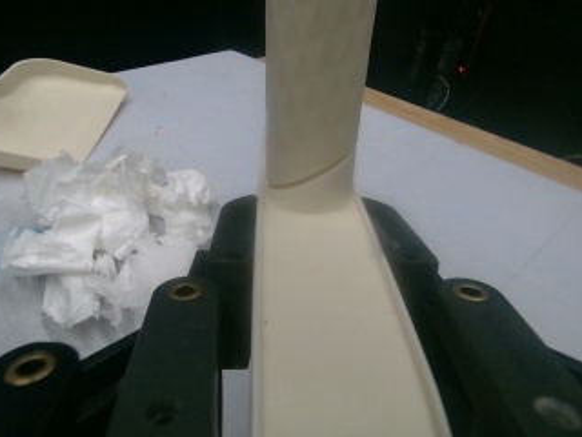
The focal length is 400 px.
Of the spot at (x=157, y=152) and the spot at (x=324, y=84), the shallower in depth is the spot at (x=324, y=84).
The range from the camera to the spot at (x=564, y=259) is 275 mm.
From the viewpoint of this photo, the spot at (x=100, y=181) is 255 mm away.
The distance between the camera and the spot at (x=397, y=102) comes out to 534 mm.
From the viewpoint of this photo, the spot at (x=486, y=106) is 1750 mm away.
